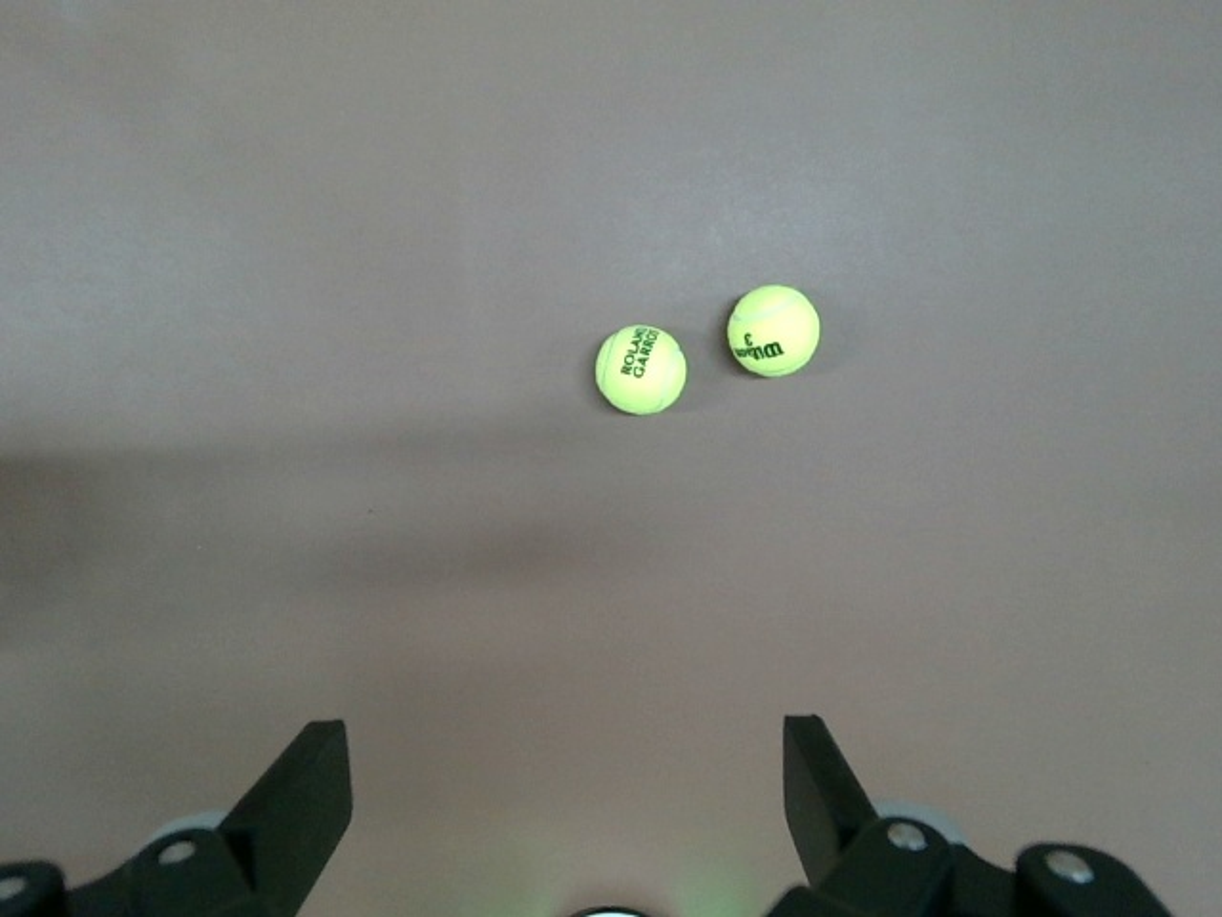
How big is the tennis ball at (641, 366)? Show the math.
Actual span ~ 6.5 cm
Edges: (641, 325), (641, 413)
Apparent span = 413 - 325 = 88 px
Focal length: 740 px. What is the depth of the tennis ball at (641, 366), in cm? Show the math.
Depth = focal length * actual span / apparent span = 740 * 6.5 / 88 = 54.7 cm
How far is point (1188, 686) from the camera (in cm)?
64.4
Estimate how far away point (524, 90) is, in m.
0.560
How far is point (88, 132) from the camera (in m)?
0.571
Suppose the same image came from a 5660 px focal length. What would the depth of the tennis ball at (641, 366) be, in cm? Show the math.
Depth = focal length * actual span / apparent span = 5660 * 6.5 / 88 = 418.1 cm
